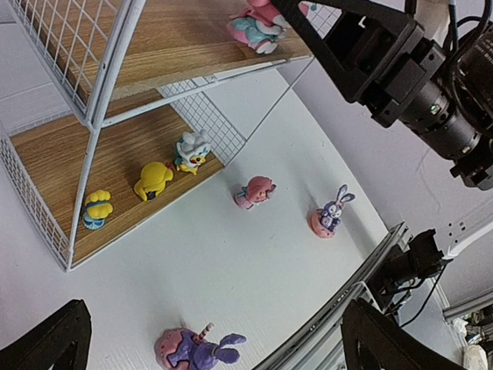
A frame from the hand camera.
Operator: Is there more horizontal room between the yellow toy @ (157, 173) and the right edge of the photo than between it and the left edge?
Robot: yes
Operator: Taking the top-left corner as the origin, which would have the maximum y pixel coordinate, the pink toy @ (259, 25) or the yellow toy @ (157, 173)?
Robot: the yellow toy
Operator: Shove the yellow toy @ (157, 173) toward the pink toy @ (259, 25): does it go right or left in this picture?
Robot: right
